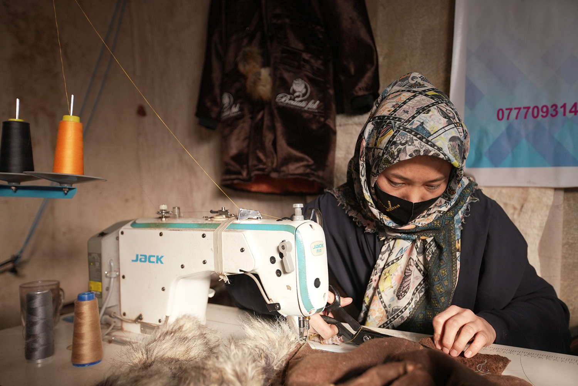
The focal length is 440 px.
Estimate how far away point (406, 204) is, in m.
0.97
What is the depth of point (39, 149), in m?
1.41
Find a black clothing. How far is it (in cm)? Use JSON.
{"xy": [477, 280], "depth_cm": 99.5}
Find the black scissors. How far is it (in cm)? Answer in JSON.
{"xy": [352, 323], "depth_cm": 84.9}
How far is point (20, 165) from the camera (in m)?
0.82
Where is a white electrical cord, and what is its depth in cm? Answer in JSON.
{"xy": [108, 291], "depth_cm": 92.3}
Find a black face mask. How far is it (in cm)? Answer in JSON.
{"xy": [400, 207], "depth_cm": 98.1}
